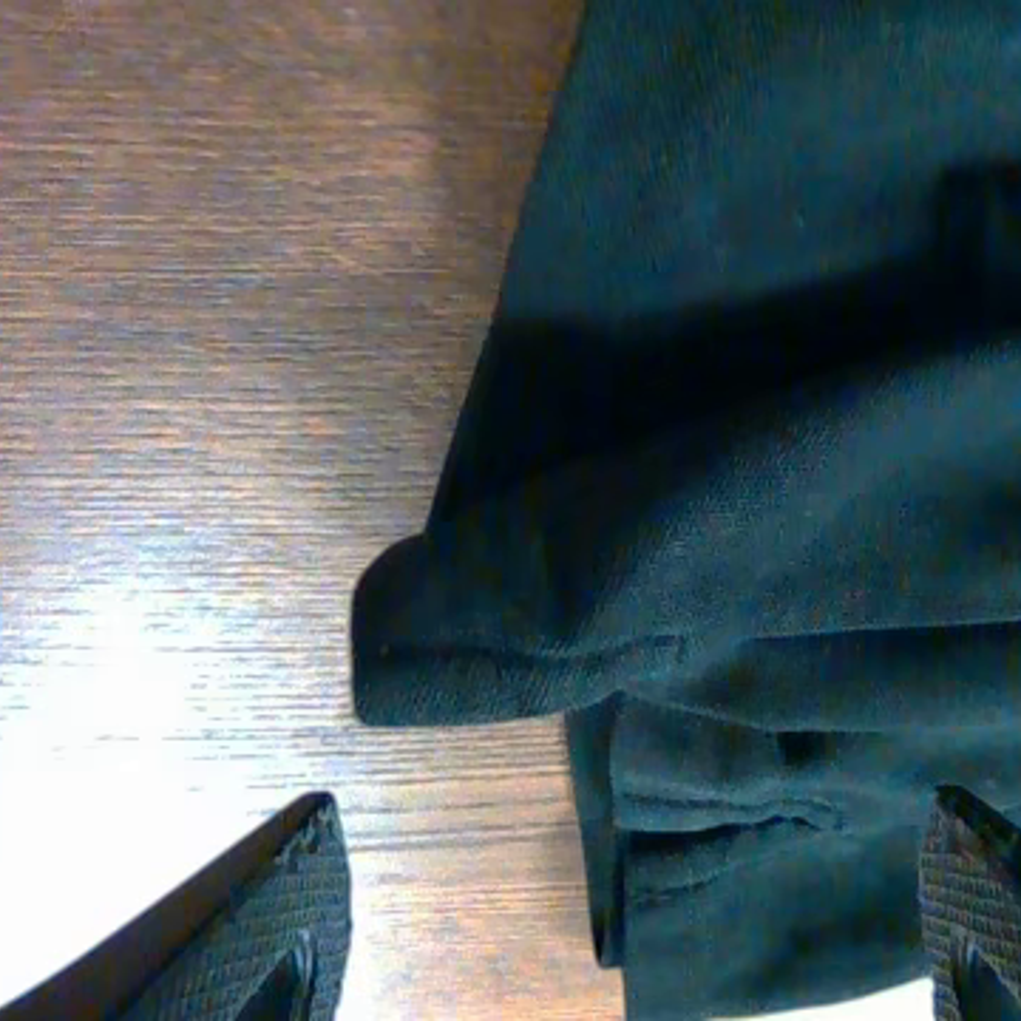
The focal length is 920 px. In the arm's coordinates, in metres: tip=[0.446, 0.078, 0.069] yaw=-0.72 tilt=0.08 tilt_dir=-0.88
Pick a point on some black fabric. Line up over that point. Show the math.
Black fabric: at (994, 477)
Spot straight below the gripper: (606, 581)
Gap right in the image ≈ 0.068 m
Gap up in the image ≈ 0.008 m
Image right, in the arm's axes = (cos(yaw), sin(yaw)) = (cos(-0.72), sin(-0.72)) = (0.752, -0.659)
Image up, in the arm's axes = (-sin(yaw), cos(yaw)) = (0.659, 0.752)
Move = gap right · image right + gap up · image up = 0.068 · (0.752, -0.659) + 0.008 · (0.659, 0.752) = (0.056, -0.039) m
New position = tip + move = (0.446, 0.078) + (0.056, -0.039) = (0.502, 0.039) m
Distance to move = √(0.056² + (-0.039)²) = 0.068 m
Lined up before moving (within 0.02 m)? 0.068 ≥ 0.02, so no
